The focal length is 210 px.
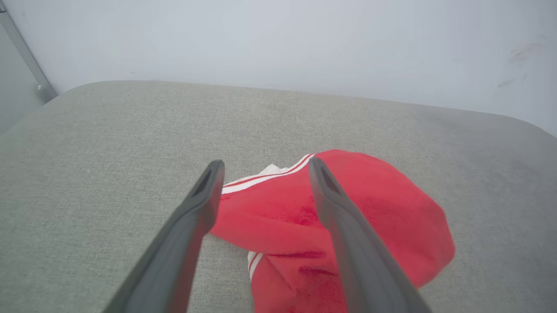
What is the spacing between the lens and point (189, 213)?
0.240ft

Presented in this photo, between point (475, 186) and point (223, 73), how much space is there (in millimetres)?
599

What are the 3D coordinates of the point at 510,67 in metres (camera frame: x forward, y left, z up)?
(0.593, -0.701, 0.248)

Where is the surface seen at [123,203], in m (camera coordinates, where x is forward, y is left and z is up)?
(0.218, 0.160, -0.056)

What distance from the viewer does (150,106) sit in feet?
1.167

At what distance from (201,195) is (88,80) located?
788 mm

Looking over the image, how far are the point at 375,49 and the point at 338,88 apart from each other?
0.139 metres

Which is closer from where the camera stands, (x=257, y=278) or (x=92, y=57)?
(x=257, y=278)

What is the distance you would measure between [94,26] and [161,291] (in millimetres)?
727

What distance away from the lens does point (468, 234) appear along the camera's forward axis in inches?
9.00

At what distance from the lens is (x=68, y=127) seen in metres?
0.302

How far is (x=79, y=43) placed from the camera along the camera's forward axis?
0.543 m

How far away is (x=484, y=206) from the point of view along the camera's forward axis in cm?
25.9

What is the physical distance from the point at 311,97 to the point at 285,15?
235 mm

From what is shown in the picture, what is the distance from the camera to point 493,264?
0.685 ft

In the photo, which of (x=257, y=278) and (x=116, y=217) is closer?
(x=257, y=278)

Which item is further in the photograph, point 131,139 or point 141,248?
point 131,139

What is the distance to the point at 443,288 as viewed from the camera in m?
0.191

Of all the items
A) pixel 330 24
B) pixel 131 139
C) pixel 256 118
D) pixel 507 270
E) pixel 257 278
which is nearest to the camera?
pixel 257 278

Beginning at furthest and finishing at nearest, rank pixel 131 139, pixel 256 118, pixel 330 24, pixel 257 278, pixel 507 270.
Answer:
pixel 330 24 > pixel 256 118 > pixel 131 139 > pixel 507 270 > pixel 257 278

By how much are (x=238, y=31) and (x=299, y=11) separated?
15.8 centimetres

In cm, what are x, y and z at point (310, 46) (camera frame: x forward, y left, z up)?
(55.8, -9.0, 27.3)

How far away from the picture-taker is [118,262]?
0.592 feet
